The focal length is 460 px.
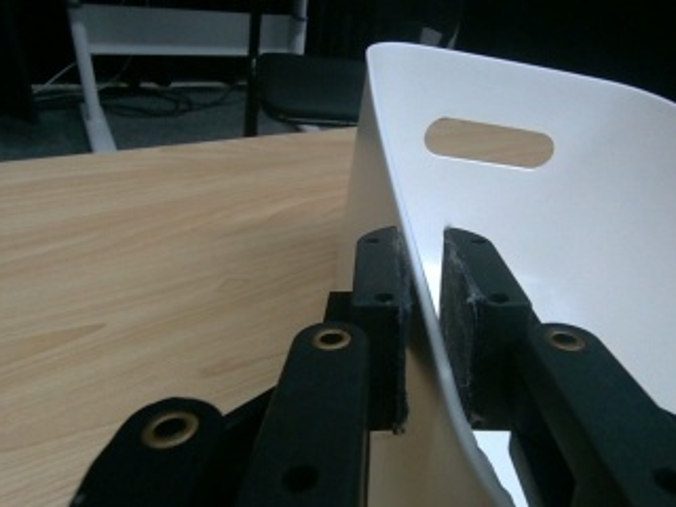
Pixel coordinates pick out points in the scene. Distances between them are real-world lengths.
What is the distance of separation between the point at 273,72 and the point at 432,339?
3.824 feet

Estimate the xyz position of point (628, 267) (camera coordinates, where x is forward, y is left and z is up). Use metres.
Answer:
(0.270, -0.181, -0.009)

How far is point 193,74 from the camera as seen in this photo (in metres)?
2.068

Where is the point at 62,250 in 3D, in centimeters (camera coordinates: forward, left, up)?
(30.2, 17.2, 0.2)

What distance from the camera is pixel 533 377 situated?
6.7 cm

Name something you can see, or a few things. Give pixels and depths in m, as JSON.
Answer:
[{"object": "slot handle", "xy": [486, 144], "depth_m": 0.546}]

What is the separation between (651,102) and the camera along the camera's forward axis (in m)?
0.262

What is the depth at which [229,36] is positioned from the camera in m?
1.724

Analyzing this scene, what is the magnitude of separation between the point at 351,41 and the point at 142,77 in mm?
887

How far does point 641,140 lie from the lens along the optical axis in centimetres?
26.8

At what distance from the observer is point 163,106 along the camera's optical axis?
6.224 feet

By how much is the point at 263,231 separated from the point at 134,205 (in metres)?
0.095

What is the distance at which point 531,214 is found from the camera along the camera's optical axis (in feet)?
0.995

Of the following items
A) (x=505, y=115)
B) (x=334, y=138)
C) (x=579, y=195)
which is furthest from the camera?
(x=334, y=138)

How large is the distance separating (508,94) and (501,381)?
23.3 centimetres

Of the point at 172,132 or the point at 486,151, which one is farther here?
the point at 172,132

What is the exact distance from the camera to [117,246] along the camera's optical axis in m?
0.311

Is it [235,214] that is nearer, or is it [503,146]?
[235,214]
